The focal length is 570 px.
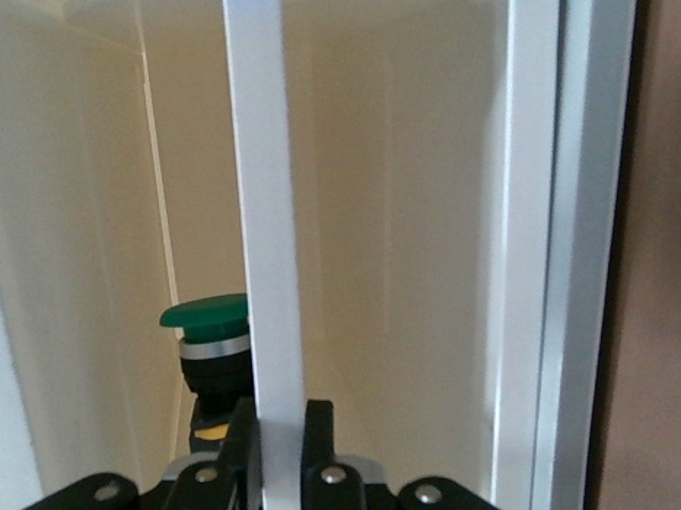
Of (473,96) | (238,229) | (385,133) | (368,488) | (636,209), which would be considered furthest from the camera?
(238,229)

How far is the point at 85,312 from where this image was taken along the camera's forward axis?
189 millimetres

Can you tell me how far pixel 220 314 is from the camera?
22.2 cm

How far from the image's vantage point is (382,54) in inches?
10.38

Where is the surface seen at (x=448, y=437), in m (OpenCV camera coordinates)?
(0.039, 0.067, 0.210)

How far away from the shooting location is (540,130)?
0.454ft

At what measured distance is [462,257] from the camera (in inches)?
7.23

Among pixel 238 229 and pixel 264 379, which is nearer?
pixel 264 379

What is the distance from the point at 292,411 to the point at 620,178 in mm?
102

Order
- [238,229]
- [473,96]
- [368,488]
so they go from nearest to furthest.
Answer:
[368,488] < [473,96] < [238,229]

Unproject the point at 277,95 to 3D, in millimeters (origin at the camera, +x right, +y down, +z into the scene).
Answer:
(-13, -34, 119)

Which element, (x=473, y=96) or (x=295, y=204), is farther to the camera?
(x=473, y=96)

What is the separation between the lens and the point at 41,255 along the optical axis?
15.3 cm

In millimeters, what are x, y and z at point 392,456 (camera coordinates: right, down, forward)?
(28, 108, 305)

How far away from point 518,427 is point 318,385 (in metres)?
0.291

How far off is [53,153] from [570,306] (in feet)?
0.513

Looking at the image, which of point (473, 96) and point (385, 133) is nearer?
point (473, 96)

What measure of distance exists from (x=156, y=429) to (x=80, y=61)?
180mm

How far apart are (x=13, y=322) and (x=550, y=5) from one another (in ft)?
0.474

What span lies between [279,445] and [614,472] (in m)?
0.092

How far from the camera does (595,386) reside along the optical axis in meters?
0.164

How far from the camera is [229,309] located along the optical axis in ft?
0.734

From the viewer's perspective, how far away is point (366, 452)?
1.196 ft
